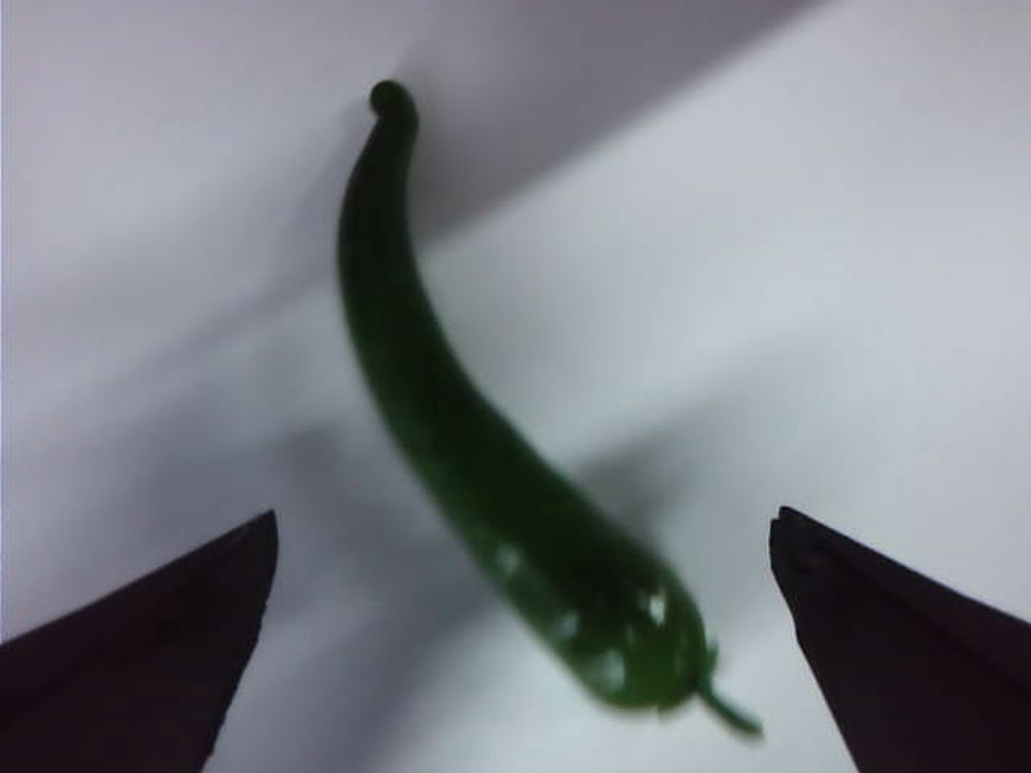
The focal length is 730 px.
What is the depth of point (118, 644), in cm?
8.6
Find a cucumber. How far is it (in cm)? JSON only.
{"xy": [501, 467], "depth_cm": 16.3}
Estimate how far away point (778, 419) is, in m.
0.20
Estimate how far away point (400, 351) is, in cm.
16.8
